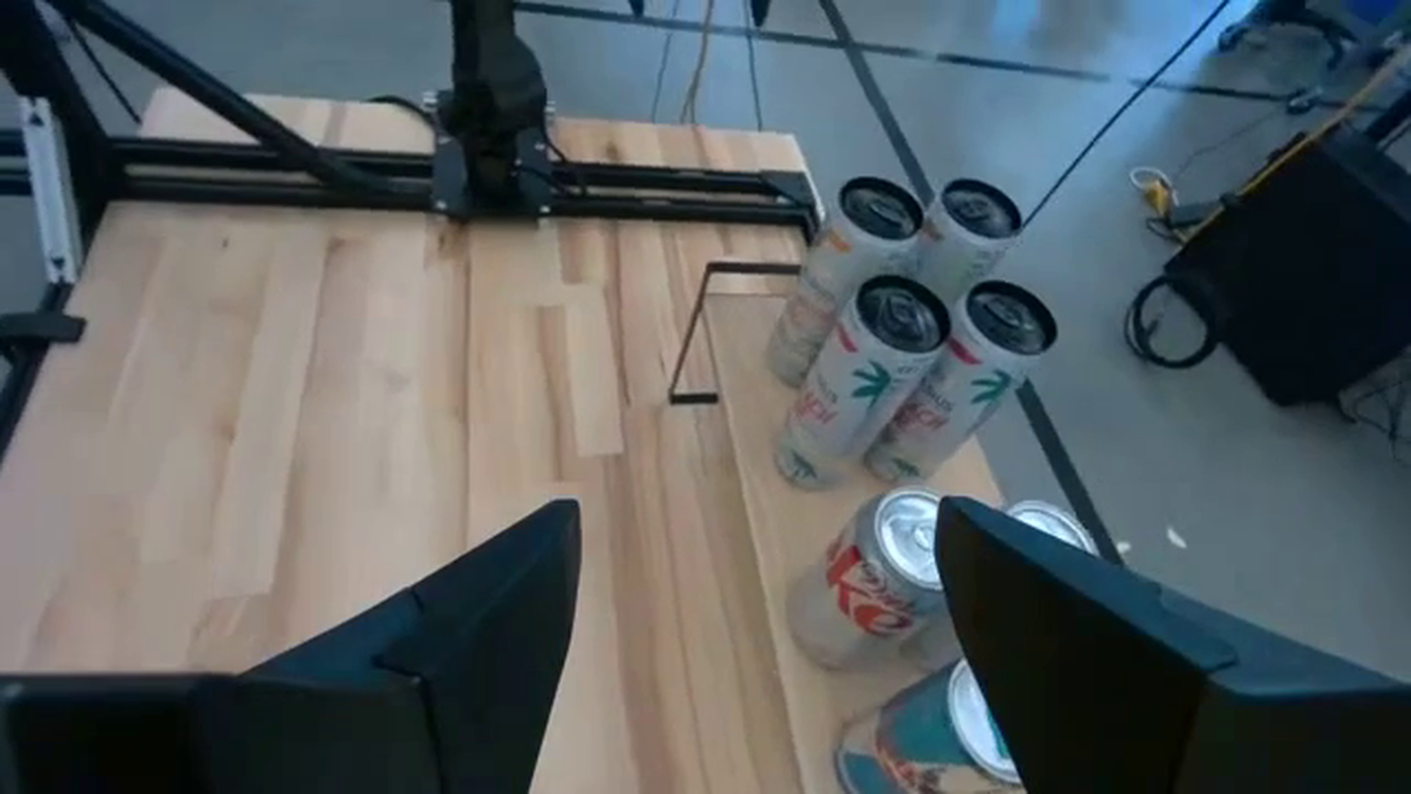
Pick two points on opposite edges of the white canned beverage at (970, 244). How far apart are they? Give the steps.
Real span ≈ 5.5 cm
Endpoints: (927, 214), (997, 263)
Span in pixels = √((997 - 927)² + (263 - 214)²) = 85 px
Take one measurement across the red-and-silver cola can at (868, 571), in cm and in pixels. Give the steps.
Real span ≈ 5.7 cm
Endpoints: (836, 539), (920, 623)
Span in pixels = √((920 - 836)² + (623 - 539)²) = 119 px
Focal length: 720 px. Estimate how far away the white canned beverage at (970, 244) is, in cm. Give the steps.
Distance from the camera = focal length · real span / span in pixels = 720 · 5.5 / 85 = 46.6 cm
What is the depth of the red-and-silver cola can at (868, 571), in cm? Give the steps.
Distance from the camera = focal length · real span / span in pixels = 720 · 5.7 / 119 = 34.5 cm
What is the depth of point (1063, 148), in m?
2.809
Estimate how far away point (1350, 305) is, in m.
2.009
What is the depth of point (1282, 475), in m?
2.023
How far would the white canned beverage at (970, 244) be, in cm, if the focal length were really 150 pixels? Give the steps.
Distance from the camera = focal length · real span / span in pixels = 150 · 5.5 / 85 = 9.7 cm
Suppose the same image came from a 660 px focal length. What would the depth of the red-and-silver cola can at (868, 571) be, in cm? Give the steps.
Distance from the camera = focal length · real span / span in pixels = 660 · 5.7 / 119 = 31.6 cm
